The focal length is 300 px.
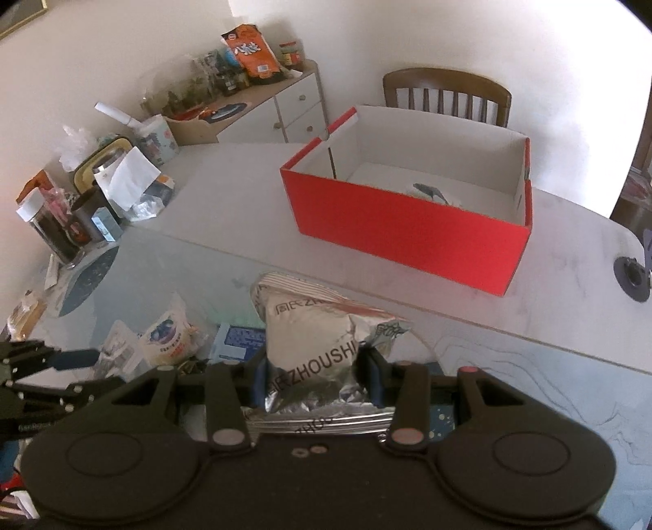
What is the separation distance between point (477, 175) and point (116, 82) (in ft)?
3.277

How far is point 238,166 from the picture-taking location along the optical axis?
0.593 meters

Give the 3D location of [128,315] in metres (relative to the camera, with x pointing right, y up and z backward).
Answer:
(-0.287, -0.055, -0.391)

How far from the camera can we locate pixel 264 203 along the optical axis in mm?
488

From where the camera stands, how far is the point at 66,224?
1.540 ft

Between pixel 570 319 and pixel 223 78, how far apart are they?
3.913ft

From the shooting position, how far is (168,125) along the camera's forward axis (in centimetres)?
68.8

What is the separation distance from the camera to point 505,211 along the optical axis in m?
0.379

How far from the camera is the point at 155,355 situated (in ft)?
0.952

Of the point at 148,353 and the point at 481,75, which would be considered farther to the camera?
the point at 481,75

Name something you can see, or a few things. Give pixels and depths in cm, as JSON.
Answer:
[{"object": "chair", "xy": [448, 85], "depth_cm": 81.2}]

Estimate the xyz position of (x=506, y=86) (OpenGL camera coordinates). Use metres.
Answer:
(0.632, 0.651, -0.723)

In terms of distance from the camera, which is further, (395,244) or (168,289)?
(168,289)

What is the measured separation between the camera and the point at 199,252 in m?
0.444

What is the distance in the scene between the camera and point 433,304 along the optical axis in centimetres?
31.7

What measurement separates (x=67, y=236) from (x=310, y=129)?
0.943 metres

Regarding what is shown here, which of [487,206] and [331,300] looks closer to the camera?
[331,300]

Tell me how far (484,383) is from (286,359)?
73mm
